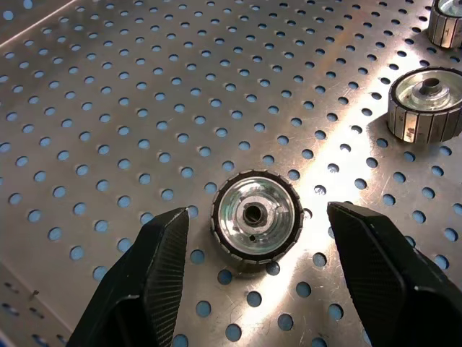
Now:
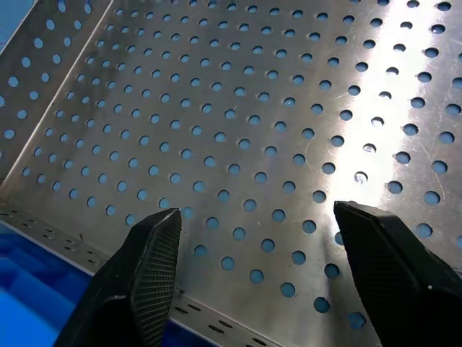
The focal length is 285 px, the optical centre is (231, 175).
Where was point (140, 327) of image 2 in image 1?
on the gripper
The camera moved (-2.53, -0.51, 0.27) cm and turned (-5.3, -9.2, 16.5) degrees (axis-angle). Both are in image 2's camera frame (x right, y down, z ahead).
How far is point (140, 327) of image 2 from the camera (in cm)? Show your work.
Same point in image 1: it moves with the camera, so can't triangulate
Depth by eye ≈ 6.3 cm
